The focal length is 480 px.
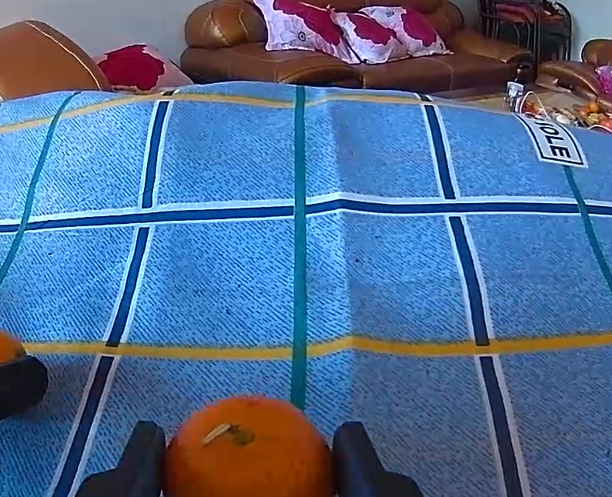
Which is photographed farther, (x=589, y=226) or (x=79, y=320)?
(x=589, y=226)

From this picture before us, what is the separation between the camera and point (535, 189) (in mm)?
234

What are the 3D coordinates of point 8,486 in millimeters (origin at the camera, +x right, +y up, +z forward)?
(-103, -82, 126)

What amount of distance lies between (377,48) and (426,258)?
91.99 inches

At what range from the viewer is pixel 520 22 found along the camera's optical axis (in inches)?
119.37

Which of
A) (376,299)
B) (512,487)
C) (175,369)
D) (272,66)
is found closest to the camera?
(512,487)

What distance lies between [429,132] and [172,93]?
0.491 ft

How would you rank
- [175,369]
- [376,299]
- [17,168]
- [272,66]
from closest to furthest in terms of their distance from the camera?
[175,369], [376,299], [17,168], [272,66]

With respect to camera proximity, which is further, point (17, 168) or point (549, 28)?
point (549, 28)

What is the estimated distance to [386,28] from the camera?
7.923 feet

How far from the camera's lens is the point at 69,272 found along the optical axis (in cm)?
21.5

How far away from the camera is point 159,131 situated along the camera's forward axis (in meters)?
0.25

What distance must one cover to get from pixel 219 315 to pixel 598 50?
374.0 centimetres

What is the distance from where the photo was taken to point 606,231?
0.22 meters

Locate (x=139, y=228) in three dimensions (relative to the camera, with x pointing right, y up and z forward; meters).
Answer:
(-0.084, 0.011, 0.230)

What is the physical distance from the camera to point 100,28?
2123 millimetres

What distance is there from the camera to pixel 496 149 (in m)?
0.25

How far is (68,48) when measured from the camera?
1084 mm

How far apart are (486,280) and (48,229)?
0.735 feet

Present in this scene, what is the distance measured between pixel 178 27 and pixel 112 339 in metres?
2.62

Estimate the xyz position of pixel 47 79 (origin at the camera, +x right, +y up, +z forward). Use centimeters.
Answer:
(-62.9, 45.0, 101.2)

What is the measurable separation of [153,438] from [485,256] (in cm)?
17.0
